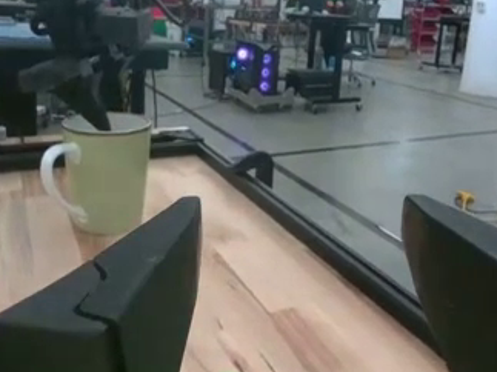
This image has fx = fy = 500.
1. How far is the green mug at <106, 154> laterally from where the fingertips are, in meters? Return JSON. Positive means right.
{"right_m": -0.161}
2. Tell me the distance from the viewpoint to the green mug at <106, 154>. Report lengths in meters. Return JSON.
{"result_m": 0.512}
